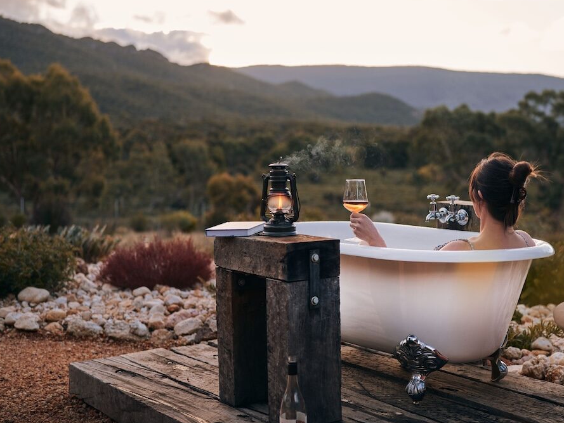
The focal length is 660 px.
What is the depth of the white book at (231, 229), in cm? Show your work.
Opposite edges: (205, 229), (263, 228)
True size ≈ 22.6 cm
Apparent size = √((263 - 205)² + (229 - 228)²) = 58 px
Depth = focal length · true size / apparent size = 660 · 22.6 / 58 = 257.2 cm
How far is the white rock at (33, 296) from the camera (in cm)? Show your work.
Opposite edges: (18, 293), (49, 298)
True size ≈ 23.9 cm
Apparent size = √((49 - 18)² + (298 - 293)²) = 31 px
Depth = focal length · true size / apparent size = 660 · 23.9 / 31 = 508.8 cm
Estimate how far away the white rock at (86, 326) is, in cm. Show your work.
Opposite edges: (65, 329), (103, 329)
True size ≈ 25.2 cm
Apparent size = 103 - 65 = 38 px
Depth = focal length · true size / apparent size = 660 · 25.2 / 38 = 437.7 cm
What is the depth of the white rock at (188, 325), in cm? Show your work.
Opposite edges: (173, 331), (202, 321)
True size ≈ 21.1 cm
Apparent size = √((202 - 173)² + (331 - 321)²) = 31 px
Depth = focal length · true size / apparent size = 660 · 21.1 / 31 = 449.2 cm
